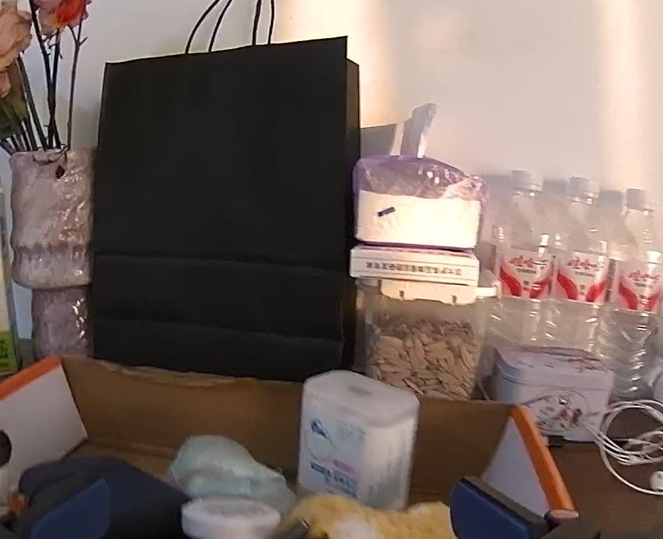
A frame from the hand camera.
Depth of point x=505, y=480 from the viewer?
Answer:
Roughly 28.2 cm.
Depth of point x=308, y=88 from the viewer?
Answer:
Roughly 43.4 cm.
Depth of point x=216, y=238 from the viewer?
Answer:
Roughly 47.1 cm.
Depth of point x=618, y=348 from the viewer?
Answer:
Roughly 48.9 cm.
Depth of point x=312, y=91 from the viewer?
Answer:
Roughly 43.3 cm.
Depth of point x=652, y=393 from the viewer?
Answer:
Roughly 49.3 cm.
